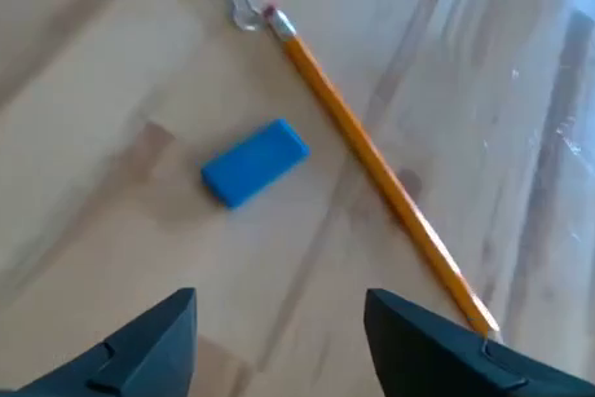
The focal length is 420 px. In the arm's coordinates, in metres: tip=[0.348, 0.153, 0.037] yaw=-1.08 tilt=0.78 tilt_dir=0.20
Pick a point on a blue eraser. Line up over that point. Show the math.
Blue eraser: at (255, 163)
Where the gripper would land: (245, 328)
Gap right in the image ≈ 0.003 m
Gap up in the image ≈ 0.064 m
Image right, in the arm's axes = (cos(yaw), sin(yaw)) = (cos(-1.08), sin(-1.08)) = (0.471, -0.882)
Image up, in the arm's axes = (-sin(yaw), cos(yaw)) = (0.882, 0.471)
Move = gap right · image right + gap up · image up = 0.003 · (0.471, -0.882) + 0.064 · (0.882, 0.471) = (0.058, 0.027) m
Target = tip + move = (0.348, 0.153) + (0.058, 0.027) = (0.406, 0.180) m
Distance to move = √(0.058² + 0.027²) = 0.064 m
Lined up before the move (within 0.02 m)? 0.064 ≥ 0.02, so no
